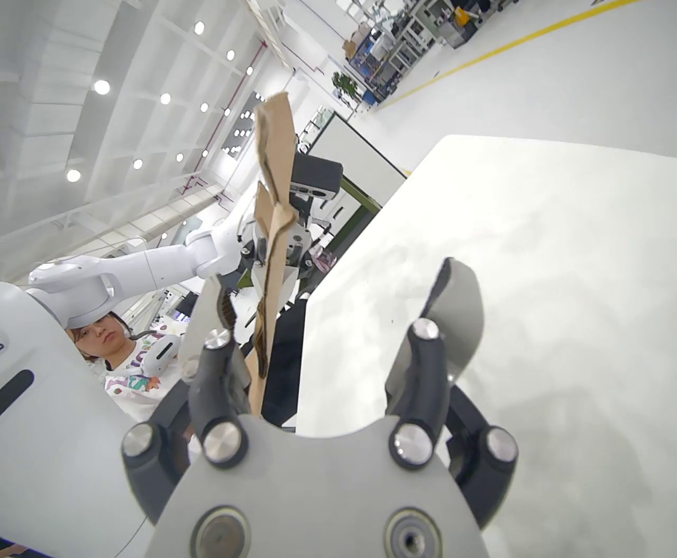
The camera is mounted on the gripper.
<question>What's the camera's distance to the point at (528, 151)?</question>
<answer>33.9 centimetres</answer>
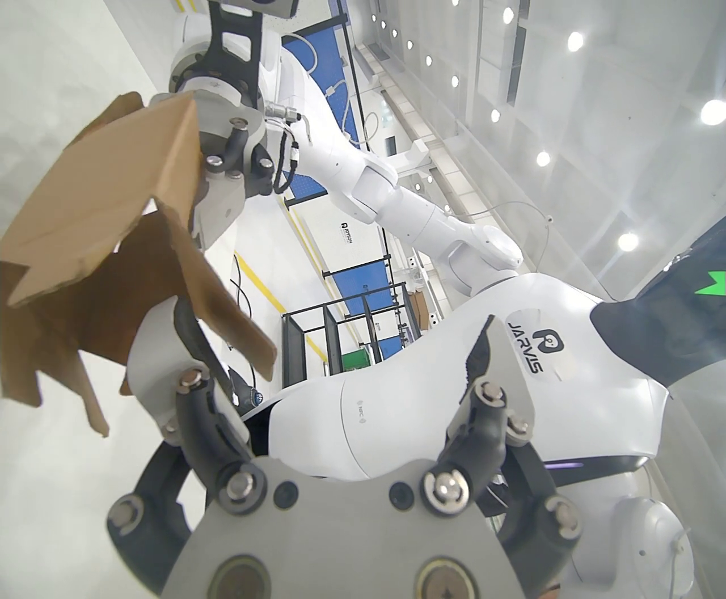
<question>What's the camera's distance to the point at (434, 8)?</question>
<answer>406.7 centimetres</answer>
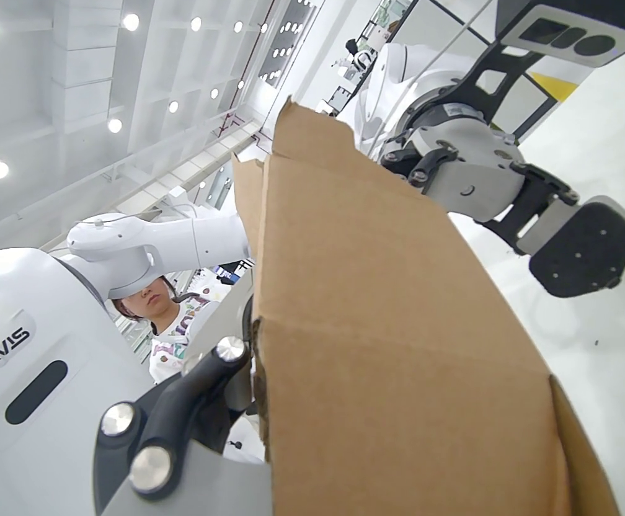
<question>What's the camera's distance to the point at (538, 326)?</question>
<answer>30.7 centimetres</answer>
